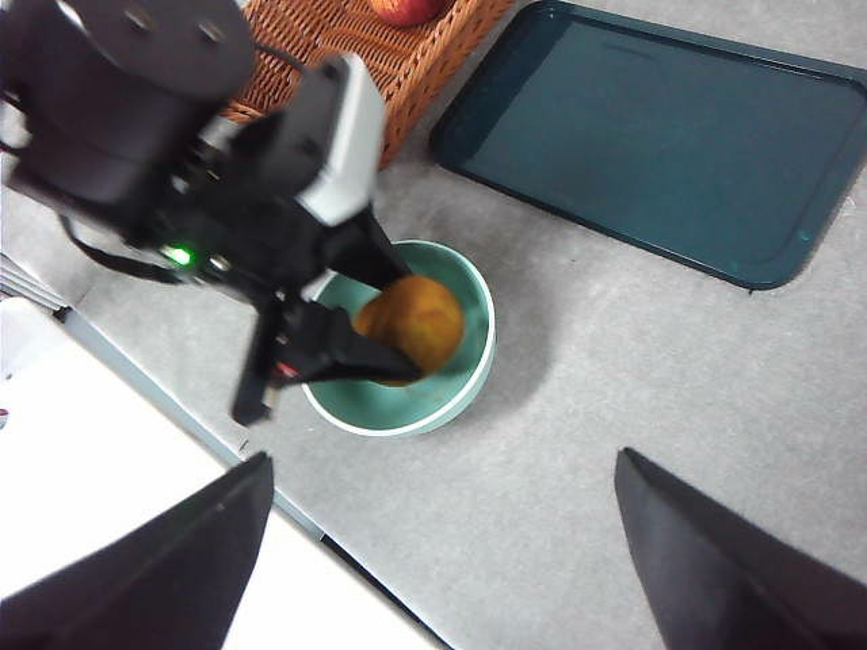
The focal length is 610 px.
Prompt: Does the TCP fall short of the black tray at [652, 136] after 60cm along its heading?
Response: No

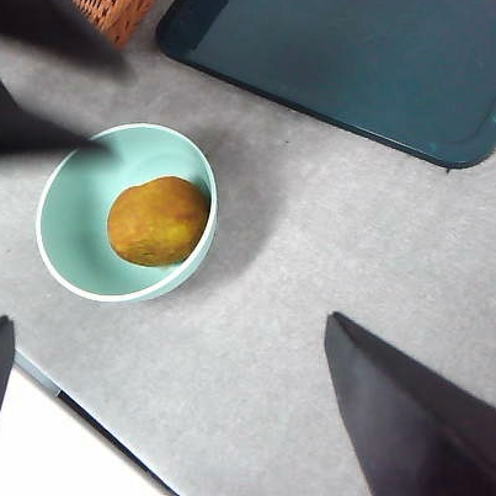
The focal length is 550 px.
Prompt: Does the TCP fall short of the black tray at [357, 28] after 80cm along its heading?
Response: No

